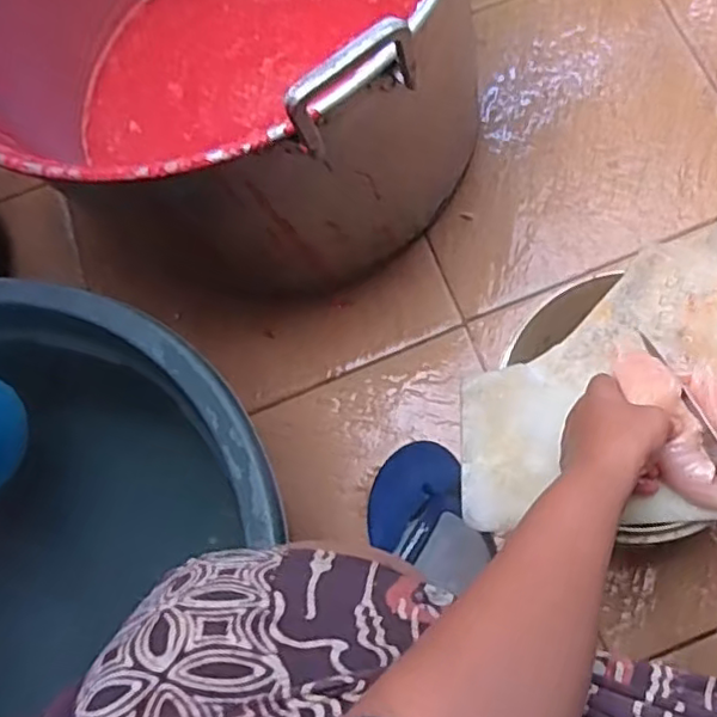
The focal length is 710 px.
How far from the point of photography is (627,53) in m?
0.86

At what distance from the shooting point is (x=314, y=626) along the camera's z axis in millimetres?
327

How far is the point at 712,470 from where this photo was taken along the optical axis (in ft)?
1.51

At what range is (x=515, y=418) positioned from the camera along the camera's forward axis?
54.3 centimetres

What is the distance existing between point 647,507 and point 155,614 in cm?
34.0

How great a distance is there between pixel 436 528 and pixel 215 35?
65.9 cm

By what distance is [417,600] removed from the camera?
36.4cm

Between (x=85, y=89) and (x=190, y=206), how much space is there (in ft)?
0.74

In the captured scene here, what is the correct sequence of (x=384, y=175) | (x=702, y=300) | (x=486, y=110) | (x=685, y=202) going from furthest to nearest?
1. (x=486, y=110)
2. (x=685, y=202)
3. (x=384, y=175)
4. (x=702, y=300)

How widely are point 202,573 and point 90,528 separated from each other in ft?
1.87

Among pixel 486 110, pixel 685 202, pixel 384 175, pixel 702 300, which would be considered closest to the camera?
pixel 702 300

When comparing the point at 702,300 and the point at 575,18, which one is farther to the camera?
the point at 575,18

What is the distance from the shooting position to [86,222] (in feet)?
3.03

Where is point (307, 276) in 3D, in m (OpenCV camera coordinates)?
(-0.048, -0.089, 0.817)

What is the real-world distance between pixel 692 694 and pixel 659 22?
821 mm

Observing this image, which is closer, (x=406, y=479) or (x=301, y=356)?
(x=406, y=479)

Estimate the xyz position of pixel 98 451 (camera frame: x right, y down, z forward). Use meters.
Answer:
(-0.269, 0.102, 0.842)

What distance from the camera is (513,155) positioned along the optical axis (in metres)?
0.84

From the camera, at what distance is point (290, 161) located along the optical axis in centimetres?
61.2

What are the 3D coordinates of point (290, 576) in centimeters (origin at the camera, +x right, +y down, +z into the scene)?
(-2.9, 10.4, 34.8)

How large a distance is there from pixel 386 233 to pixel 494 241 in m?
0.13

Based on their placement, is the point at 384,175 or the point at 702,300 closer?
the point at 702,300

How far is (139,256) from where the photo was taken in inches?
35.42
